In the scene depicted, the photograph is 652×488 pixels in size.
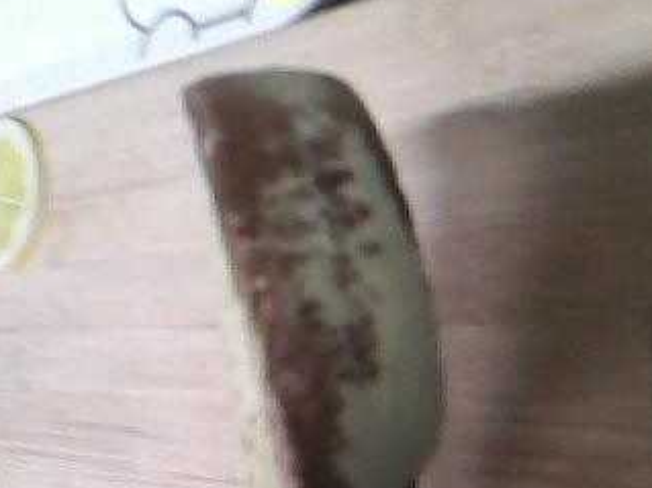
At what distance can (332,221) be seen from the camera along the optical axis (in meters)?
0.096

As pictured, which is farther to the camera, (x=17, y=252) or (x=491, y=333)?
(x=17, y=252)

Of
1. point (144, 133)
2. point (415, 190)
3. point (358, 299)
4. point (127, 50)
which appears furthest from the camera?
point (127, 50)

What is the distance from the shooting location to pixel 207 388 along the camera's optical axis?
29.9 cm

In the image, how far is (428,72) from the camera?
257 mm

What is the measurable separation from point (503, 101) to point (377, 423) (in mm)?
161

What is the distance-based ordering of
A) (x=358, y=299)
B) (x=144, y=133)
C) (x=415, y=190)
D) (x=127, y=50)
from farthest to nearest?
(x=127, y=50)
(x=144, y=133)
(x=415, y=190)
(x=358, y=299)

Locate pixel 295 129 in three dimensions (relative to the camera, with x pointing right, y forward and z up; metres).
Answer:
(-0.003, 0.101, 0.011)

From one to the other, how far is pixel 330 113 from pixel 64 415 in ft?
0.888

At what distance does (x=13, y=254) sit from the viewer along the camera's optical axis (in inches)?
14.92

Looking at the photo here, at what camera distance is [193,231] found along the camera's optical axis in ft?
1.027

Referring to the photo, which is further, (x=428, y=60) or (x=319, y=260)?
(x=428, y=60)

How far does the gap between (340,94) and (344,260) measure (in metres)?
0.023

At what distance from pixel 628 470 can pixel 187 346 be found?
147 millimetres

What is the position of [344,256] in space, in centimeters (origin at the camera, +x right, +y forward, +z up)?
(0.2, 9.4, -0.1)

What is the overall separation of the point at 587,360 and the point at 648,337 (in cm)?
1.4

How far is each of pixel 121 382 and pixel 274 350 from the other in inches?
9.85

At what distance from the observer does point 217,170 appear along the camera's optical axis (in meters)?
0.097

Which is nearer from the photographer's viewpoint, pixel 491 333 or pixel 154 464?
pixel 491 333

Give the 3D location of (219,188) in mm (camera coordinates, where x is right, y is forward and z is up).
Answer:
(-10, 96, 5)

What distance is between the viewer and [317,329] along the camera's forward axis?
9.0 centimetres

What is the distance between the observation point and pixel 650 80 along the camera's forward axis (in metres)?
0.215

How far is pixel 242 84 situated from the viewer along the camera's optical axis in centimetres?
10.5
